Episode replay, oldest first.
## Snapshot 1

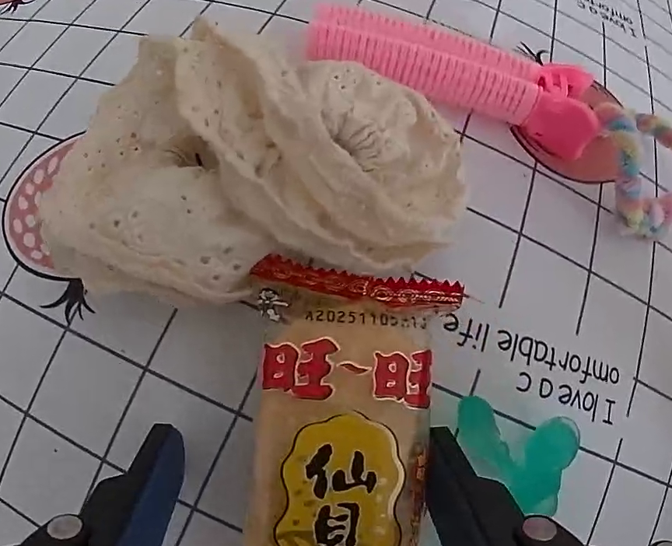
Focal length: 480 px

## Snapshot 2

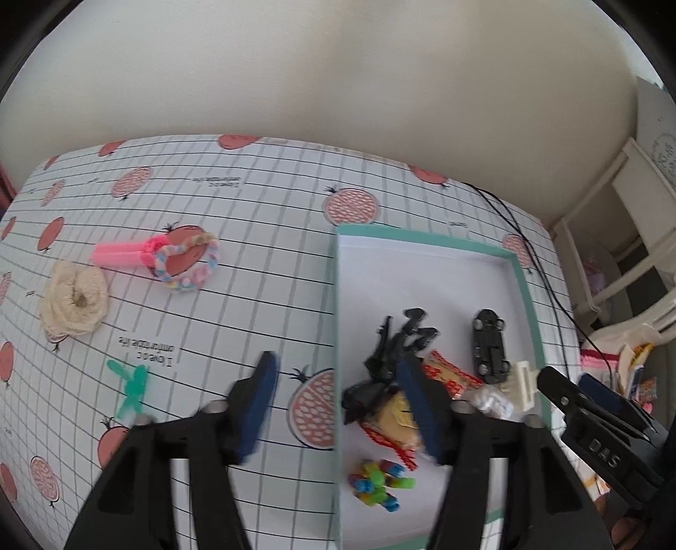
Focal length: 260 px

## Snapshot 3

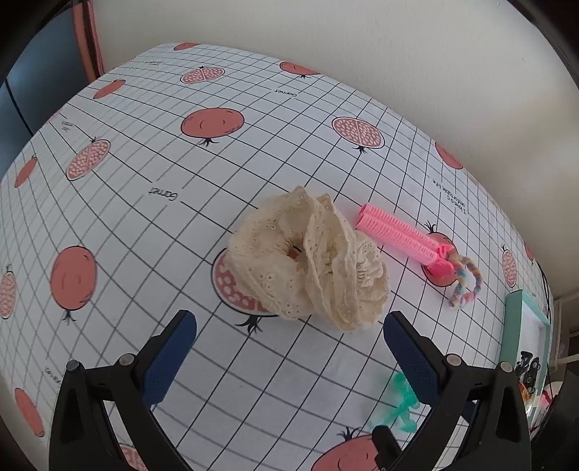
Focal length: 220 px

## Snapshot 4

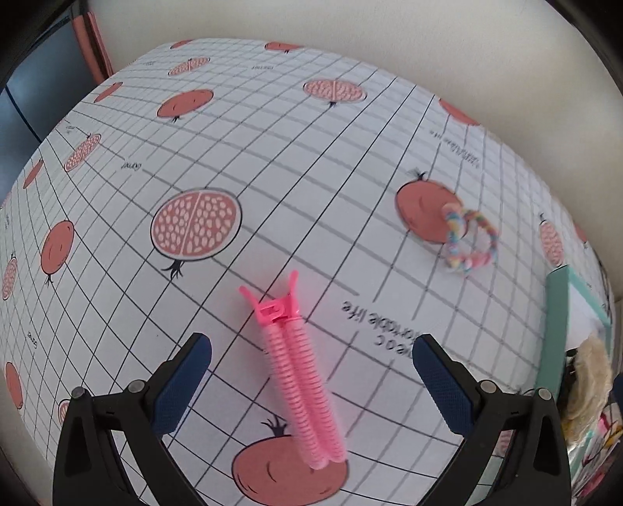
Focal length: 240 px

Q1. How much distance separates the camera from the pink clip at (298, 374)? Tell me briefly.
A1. The pink clip at (298, 374) sits 109 mm from the camera.

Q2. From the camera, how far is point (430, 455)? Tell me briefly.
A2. The distance from the camera to point (430, 455) is 109 mm.

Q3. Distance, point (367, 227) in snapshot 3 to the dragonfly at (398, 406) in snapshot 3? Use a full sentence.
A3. The Euclidean distance from point (367, 227) in snapshot 3 to the dragonfly at (398, 406) in snapshot 3 measures 155 mm.

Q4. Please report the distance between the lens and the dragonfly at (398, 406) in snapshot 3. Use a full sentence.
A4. Measured from the camera, the dragonfly at (398, 406) in snapshot 3 is 135 mm away.

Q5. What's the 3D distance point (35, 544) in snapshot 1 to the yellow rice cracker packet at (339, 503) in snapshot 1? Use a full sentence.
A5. The straight-line distance between point (35, 544) in snapshot 1 and the yellow rice cracker packet at (339, 503) in snapshot 1 is 61 mm.

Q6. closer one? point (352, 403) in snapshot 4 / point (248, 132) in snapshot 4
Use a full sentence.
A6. Of the two, point (352, 403) in snapshot 4 and point (248, 132) in snapshot 4, the one nearest the camera is point (352, 403) in snapshot 4.

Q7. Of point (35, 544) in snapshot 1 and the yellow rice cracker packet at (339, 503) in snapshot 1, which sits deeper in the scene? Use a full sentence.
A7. Comparing how far point (35, 544) in snapshot 1 and the yellow rice cracker packet at (339, 503) in snapshot 1 are from the camera, the farther is the yellow rice cracker packet at (339, 503) in snapshot 1.

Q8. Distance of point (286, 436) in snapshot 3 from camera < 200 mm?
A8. yep

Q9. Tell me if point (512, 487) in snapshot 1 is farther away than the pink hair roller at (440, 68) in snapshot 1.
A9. nope

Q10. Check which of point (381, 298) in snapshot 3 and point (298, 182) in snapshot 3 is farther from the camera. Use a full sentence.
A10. Depth comparison of point (381, 298) in snapshot 3 and point (298, 182) in snapshot 3: the farther is point (298, 182) in snapshot 3.

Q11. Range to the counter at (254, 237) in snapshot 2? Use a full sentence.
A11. The counter at (254, 237) in snapshot 2 appears at a camera distance of 248 mm.

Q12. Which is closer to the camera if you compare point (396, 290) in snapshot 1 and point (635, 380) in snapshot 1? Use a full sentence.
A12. Of point (396, 290) in snapshot 1 and point (635, 380) in snapshot 1, the camera is closer to point (396, 290) in snapshot 1.

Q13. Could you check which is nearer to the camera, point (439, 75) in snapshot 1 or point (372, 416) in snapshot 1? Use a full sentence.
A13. Between point (439, 75) in snapshot 1 and point (372, 416) in snapshot 1, the one more in the foreground is point (372, 416) in snapshot 1.

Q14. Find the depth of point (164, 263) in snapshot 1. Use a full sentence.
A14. Seen from the camera, point (164, 263) in snapshot 1 lies at a depth of 104 mm.

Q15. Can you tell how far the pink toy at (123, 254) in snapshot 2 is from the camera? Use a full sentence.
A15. Looking through the camera, the pink toy at (123, 254) in snapshot 2 is about 191 mm away.

